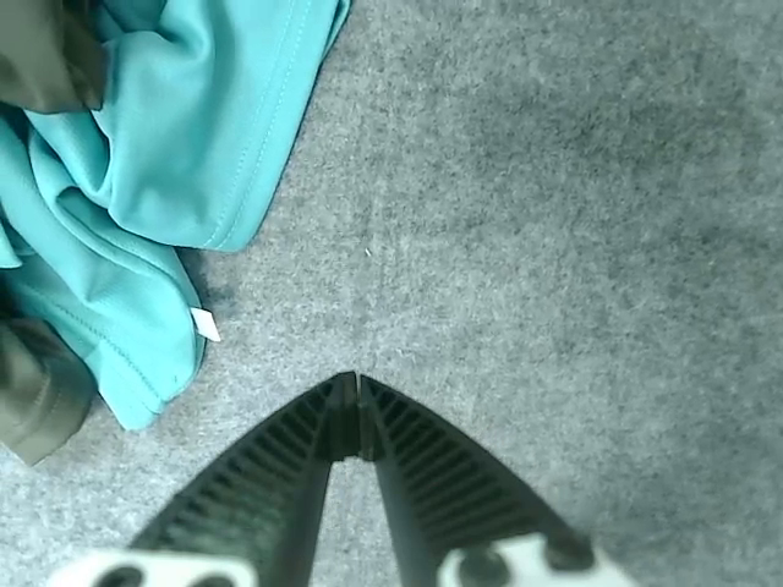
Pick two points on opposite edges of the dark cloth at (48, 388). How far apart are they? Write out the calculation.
True size ≈ 5.5 cm
Edge pixels: (48, 324), (48, 454)
Apparent size = 454 - 324 = 130 px
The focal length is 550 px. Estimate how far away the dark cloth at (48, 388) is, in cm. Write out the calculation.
Depth = focal length · true size / apparent size = 550 · 5.5 / 130 = 23.3 cm
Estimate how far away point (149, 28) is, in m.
0.201
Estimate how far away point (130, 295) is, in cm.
21.7
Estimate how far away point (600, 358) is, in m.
0.229
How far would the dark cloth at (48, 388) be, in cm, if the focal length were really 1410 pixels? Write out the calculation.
Depth = focal length · true size / apparent size = 1410 · 5.5 / 130 = 59.7 cm
